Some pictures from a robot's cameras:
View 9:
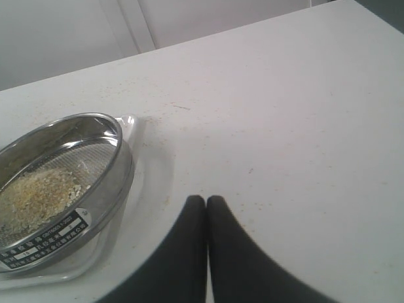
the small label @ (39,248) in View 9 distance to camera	27.9 centimetres.
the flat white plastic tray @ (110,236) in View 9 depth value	31.8 centimetres.
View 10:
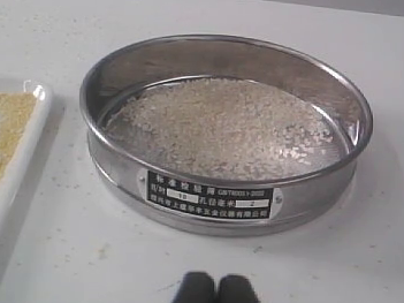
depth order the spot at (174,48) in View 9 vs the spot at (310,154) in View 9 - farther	The spot at (174,48) in View 9.
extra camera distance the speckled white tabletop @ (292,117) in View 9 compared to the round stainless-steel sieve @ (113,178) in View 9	7.3 centimetres.
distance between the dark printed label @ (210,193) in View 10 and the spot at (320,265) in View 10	8.0 centimetres.
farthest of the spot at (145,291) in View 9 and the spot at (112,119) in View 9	The spot at (112,119) in View 9.
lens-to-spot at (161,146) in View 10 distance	41.8 centimetres.
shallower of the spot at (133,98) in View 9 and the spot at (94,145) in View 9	The spot at (94,145) in View 9.
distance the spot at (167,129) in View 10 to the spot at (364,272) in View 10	18.3 centimetres.
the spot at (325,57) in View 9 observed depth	49.1 centimetres.
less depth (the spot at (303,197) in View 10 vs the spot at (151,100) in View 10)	The spot at (303,197) in View 10.
